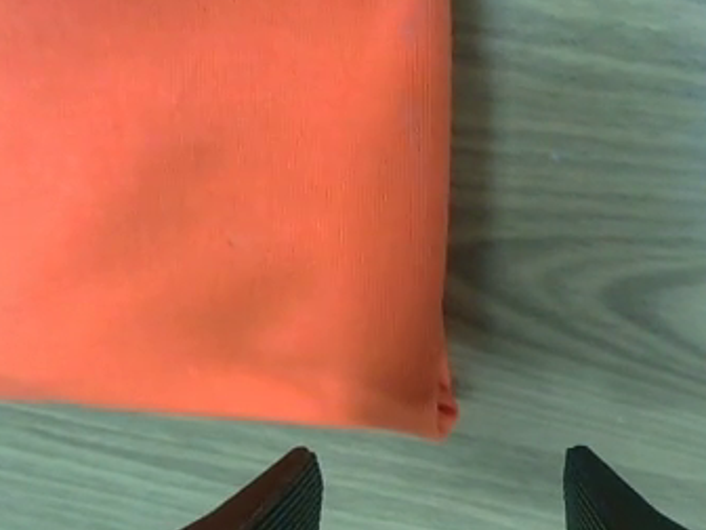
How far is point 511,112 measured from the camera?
12.5cm

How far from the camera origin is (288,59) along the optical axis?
130 millimetres

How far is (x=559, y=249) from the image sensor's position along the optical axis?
0.14 m

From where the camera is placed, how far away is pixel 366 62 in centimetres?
12.6

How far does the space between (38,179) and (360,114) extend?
61 millimetres

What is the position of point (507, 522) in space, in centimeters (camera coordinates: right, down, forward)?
(3.4, 5.7, 17.7)

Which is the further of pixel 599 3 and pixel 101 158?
pixel 101 158

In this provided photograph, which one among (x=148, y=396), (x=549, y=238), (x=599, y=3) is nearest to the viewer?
(x=599, y=3)

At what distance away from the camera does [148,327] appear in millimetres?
169

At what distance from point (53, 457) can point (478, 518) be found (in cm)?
10.4

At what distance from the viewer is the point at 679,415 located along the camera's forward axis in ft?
0.48

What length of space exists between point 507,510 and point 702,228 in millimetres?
80

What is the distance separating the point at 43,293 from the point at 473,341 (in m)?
0.09

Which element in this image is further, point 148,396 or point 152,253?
point 148,396

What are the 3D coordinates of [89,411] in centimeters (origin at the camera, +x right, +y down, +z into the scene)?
(-5.9, 3.3, 19.4)

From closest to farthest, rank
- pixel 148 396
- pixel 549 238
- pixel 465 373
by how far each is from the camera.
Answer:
pixel 549 238 → pixel 465 373 → pixel 148 396

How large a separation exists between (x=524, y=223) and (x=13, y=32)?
85 millimetres

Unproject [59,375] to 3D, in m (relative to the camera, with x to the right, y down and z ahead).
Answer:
(-0.062, 0.024, 0.185)

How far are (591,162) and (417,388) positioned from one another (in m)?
0.06

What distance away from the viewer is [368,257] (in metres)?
0.14

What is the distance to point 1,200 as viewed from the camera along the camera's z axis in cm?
16.0

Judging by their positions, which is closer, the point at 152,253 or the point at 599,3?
the point at 599,3

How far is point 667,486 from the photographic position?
0.520ft
